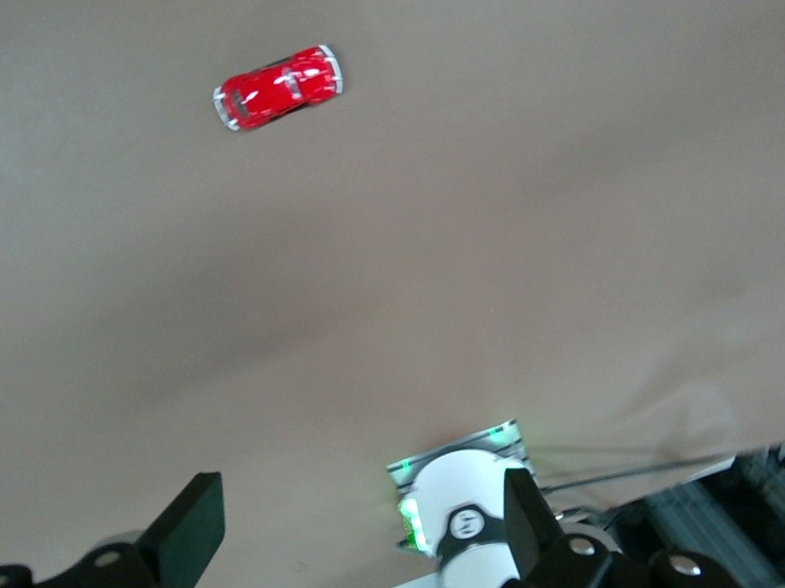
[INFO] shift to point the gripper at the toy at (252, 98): left by 12.1 centimetres / up by 22.0 centimetres
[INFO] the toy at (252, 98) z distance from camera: 42.9 centimetres
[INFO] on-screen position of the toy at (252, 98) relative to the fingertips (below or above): above
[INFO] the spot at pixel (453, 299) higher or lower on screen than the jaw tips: higher
